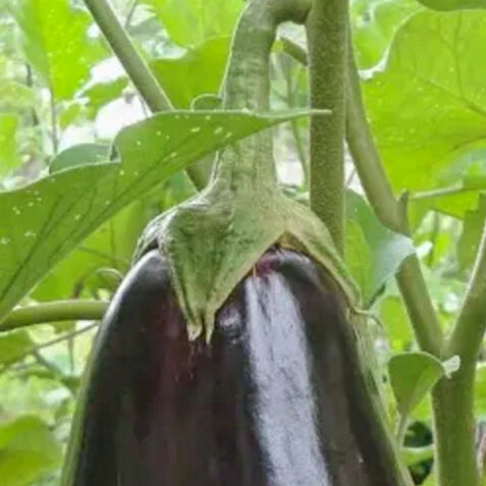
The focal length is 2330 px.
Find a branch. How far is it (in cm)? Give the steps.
Position in the image: (388, 215)
Endpoints: (348, 47), (437, 356)
Span in pixels = √((437 − 348)² + (356 − 47)²) = 322 px
Real span ≈ 16.0 cm
Depth = focal length × real span ÷ span in pixels = 2330 × 16.0 ÷ 322 = 115.8 cm
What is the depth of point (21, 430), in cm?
151.2
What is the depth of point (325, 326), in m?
0.949
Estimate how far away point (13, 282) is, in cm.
92.9
